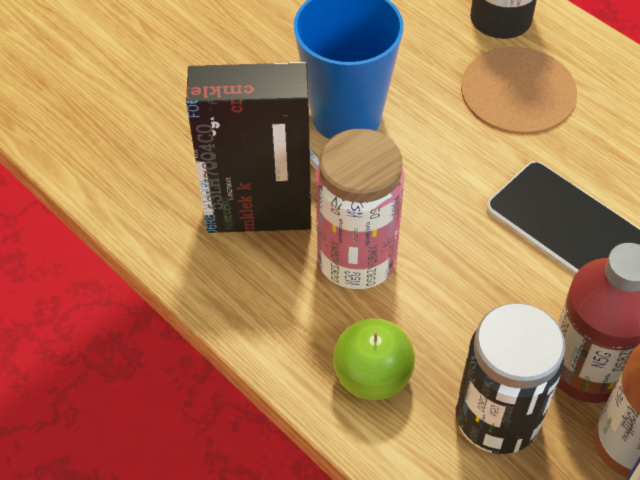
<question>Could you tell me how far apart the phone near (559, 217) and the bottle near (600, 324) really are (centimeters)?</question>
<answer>18.3</answer>
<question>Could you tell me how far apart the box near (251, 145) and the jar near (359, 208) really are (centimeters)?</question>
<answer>9.9</answer>
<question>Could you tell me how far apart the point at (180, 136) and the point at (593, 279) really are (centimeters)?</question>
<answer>40.0</answer>
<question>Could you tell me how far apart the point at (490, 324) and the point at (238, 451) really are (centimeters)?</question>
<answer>85.4</answer>
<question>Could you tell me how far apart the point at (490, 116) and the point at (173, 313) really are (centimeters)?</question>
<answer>33.5</answer>
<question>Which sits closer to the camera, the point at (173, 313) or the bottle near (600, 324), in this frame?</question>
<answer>bottle near (600, 324)</answer>
